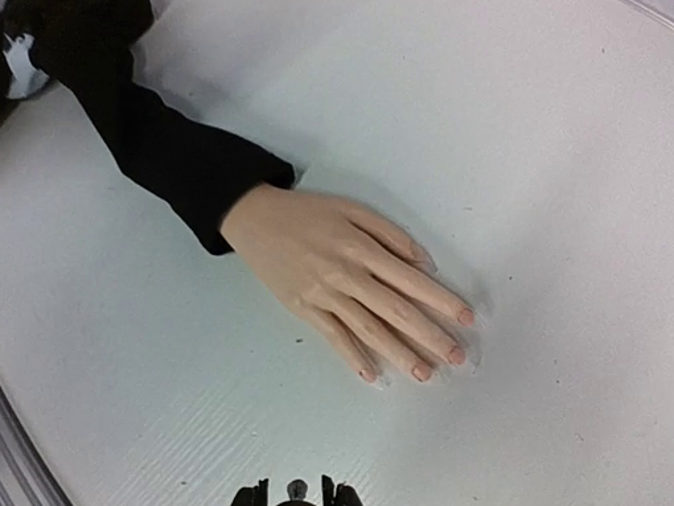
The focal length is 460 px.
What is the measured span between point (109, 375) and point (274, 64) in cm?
31.2

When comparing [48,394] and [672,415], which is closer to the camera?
[672,415]

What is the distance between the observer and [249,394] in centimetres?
29.3

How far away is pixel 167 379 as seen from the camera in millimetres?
304

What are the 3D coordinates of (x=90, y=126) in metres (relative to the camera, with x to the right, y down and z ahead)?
(-0.258, -0.137, 0.420)

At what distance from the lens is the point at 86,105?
361mm

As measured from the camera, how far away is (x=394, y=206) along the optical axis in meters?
0.33

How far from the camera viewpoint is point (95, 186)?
0.39 m

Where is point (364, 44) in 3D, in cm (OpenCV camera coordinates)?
(2.8, -19.4, 39.5)

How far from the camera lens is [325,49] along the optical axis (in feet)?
1.31

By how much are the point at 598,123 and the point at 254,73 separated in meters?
0.31

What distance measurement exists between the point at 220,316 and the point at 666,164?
37.6 centimetres

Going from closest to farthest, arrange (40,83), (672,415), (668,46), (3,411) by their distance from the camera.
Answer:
(672,415)
(3,411)
(668,46)
(40,83)

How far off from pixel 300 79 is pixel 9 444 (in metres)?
0.41

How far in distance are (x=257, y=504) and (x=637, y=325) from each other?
0.29 meters

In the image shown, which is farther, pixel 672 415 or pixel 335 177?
pixel 335 177

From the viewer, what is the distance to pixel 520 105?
13.56 inches

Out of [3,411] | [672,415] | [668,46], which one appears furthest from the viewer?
[668,46]

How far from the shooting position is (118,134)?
1.142 ft

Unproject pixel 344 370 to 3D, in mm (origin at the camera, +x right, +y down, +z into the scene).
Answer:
(5, 76, 289)

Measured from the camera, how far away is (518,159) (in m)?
0.33

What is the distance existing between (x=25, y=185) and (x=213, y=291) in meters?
0.28

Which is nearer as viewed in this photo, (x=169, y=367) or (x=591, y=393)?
(x=591, y=393)
